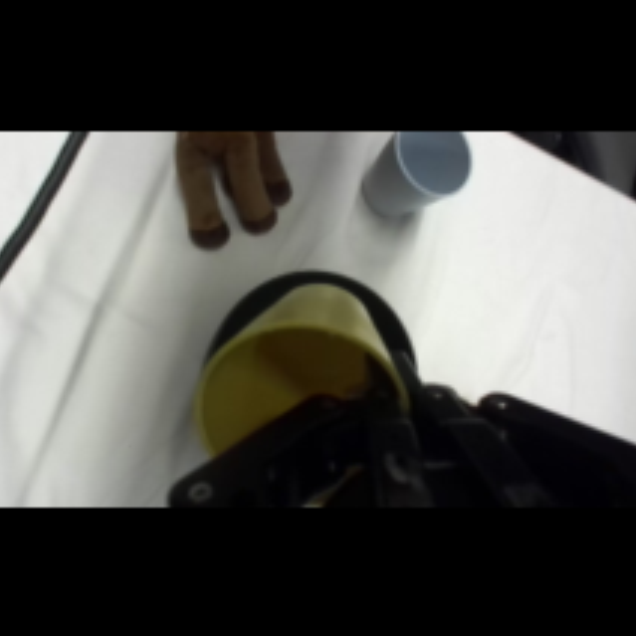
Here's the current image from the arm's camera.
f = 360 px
closest between the surface at [491, 312] and the surface at [270, 398] = The surface at [270, 398]
depth reading for the surface at [607, 276] = 49.8 cm
the surface at [106, 464] depth value = 28.3 cm
the surface at [565, 168] range from camera = 49.2 cm
the surface at [270, 398] to the surface at [565, 168] straight line = 54.1 cm
the surface at [1, 180] camera range = 28.1 cm
the surface at [473, 249] z distance from camera = 42.5 cm
Euclidean the surface at [491, 312]–the surface at [106, 464] = 41.4 cm
